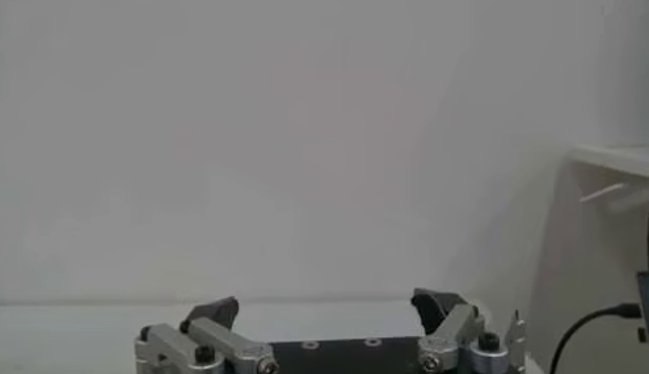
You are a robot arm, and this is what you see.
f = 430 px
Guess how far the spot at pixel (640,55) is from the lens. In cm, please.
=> approximately 59.2 centimeters
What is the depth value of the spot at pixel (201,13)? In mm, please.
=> approximately 548 millimeters
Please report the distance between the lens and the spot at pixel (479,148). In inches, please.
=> approximately 23.8 inches
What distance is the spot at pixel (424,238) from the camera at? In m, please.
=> approximately 0.629 meters
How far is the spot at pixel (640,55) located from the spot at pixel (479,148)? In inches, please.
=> approximately 9.4 inches
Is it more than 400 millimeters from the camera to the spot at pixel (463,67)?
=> yes
